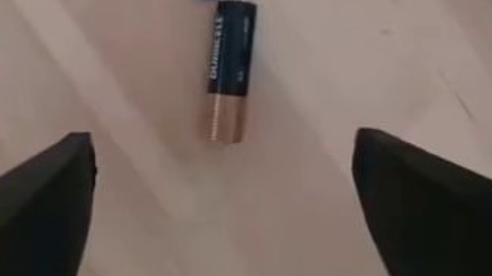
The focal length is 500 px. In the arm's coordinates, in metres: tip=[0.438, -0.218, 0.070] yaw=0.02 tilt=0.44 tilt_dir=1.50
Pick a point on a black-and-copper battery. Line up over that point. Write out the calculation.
Black-and-copper battery: pixel (229, 68)
Spot straight below the gripper: (199, 142)
Gap right in the picture ≈ 0.009 m
Gap up in the picture ≈ 0.026 m
Picture right, in the arm's axes = (cos(yaw), sin(yaw)) = (cos(0.02), sin(0.02)) = (1.000, 0.020)
Picture up, in the arm's axes = (-sin(yaw), cos(yaw)) = (-0.020, 1.000)
Move = gap right × picture right + gap up × picture up = 0.009 × (1.000, 0.020) + 0.026 × (-0.020, 1.000) = (0.008, 0.026) m
Target = tip + move = (0.438, -0.218) + (0.008, 0.026) = (0.446, -0.192) m
Distance to move = √(0.008² + 0.026²) = 0.027 m
Already lined up (within 0.02 m)? 0.027 ≥ 0.02, so no
